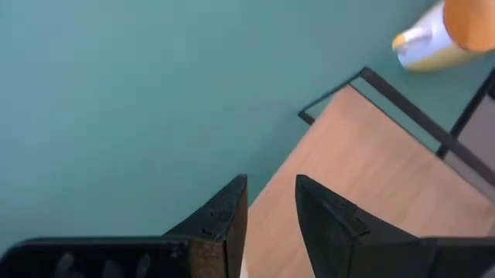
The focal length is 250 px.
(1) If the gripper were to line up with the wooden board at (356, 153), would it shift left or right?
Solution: right
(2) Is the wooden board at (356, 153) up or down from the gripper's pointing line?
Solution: down
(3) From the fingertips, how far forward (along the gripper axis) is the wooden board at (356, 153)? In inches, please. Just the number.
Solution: 4.7
